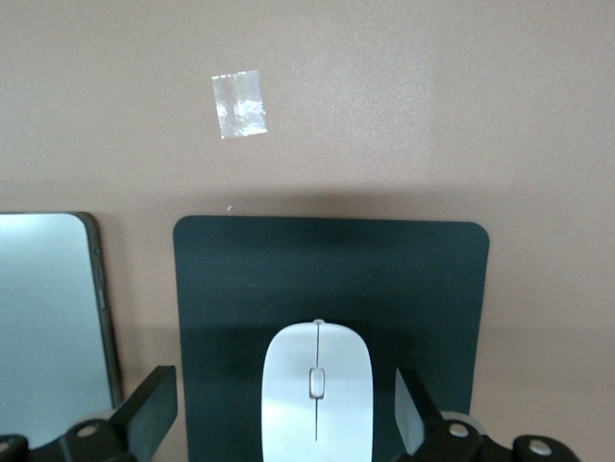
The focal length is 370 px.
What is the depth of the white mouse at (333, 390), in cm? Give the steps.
True size ~ 5.6 cm
Edge pixels: (262, 390), (372, 390)
Size in the image = 372 - 262 = 110 px
Distance from the camera = focal length * true size / size in the image = 370 * 5.6 / 110 = 18.8 cm
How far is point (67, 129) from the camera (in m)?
0.19
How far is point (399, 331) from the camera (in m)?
0.20
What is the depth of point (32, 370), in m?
0.21
